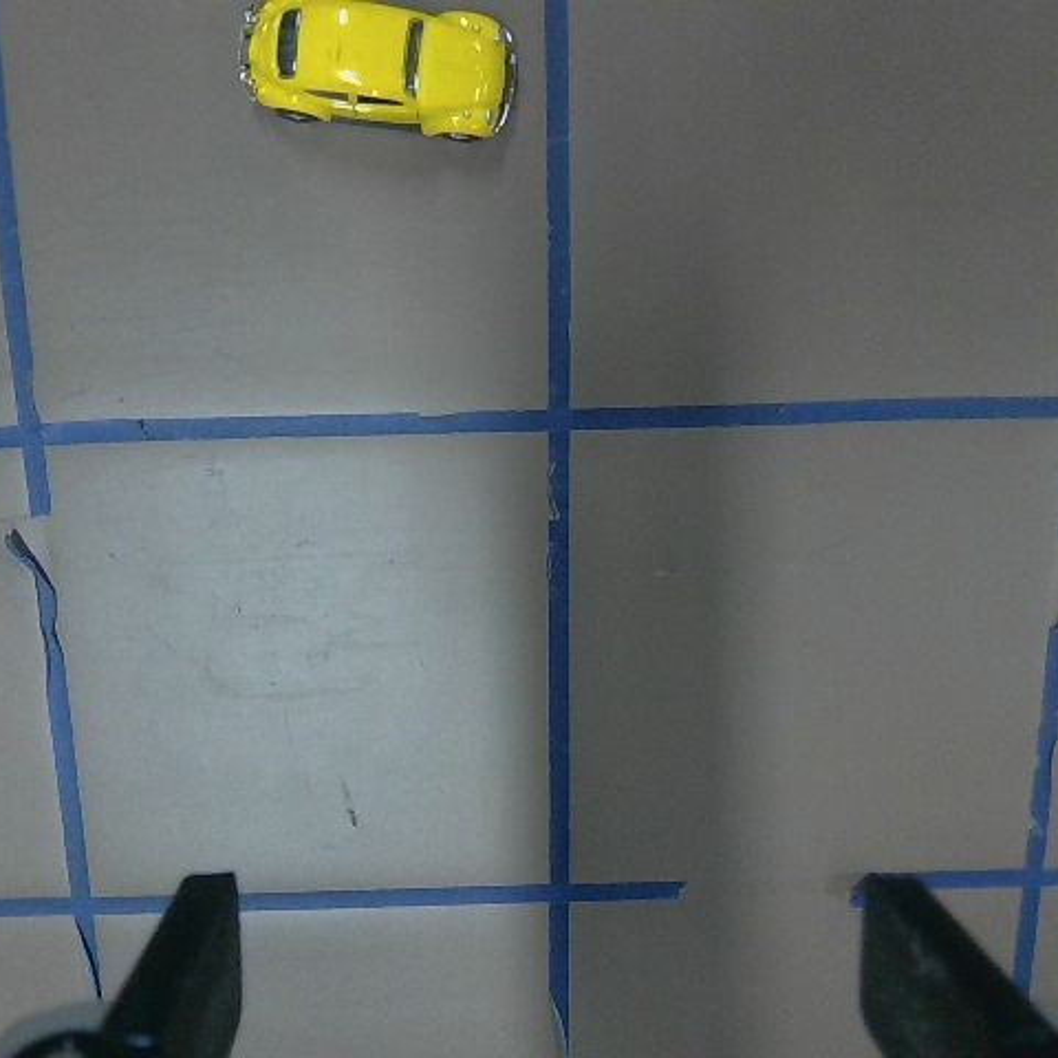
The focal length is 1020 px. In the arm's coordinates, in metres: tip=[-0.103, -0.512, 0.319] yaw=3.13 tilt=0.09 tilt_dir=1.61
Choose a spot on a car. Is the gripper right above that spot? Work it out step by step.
Car: pixel (318, 60)
Where the gripper would land: (487, 520)
Offset right in the picture ~ -0.067 m
Offset up in the picture ~ 0.195 m
Picture right, in the arm's axes = (cos(yaw), sin(yaw)) = (cos(3.13), sin(3.13)) = (-1.000, 0.012)
Picture up, in the arm's axes = (-sin(yaw), cos(yaw)) = (-0.012, -1.000)
Move = offset right * picture right + offset up * picture up = -0.067 * (-1.000, 0.012) + 0.195 * (-0.012, -1.000) = (0.065, -0.196) m
Goal = tip + move = (-0.103, -0.512) + (0.065, -0.196) = (-0.038, -0.708) m
Length of the move = sqrt(0.065**2 + (-0.196)**2) = 0.206 m
Lined up (within 0.02 m)? 0.206 >= 0.02, so no
